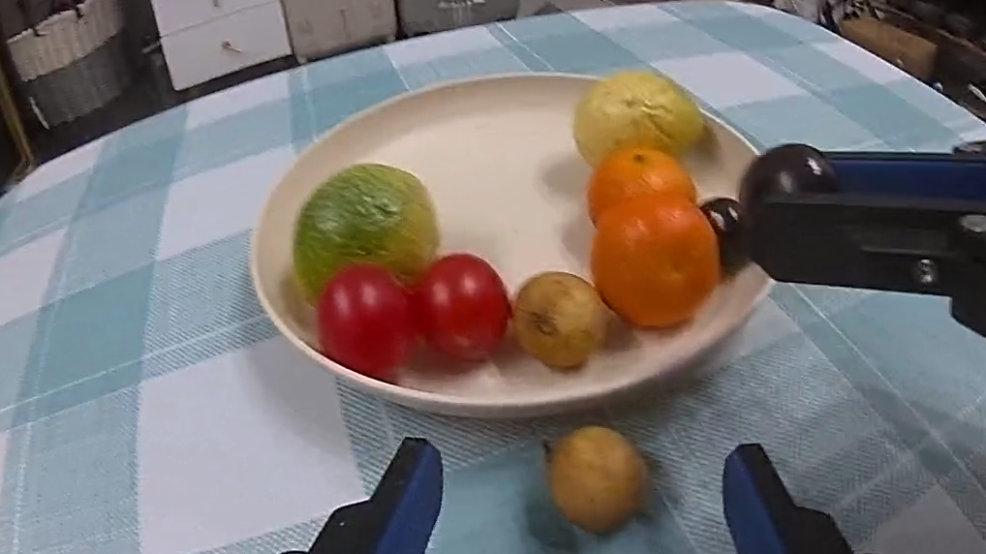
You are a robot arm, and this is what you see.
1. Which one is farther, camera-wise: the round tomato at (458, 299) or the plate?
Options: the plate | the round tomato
the plate
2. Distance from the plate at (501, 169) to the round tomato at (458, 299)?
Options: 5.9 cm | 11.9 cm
11.9 cm
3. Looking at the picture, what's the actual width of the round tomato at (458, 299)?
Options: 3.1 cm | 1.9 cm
3.1 cm
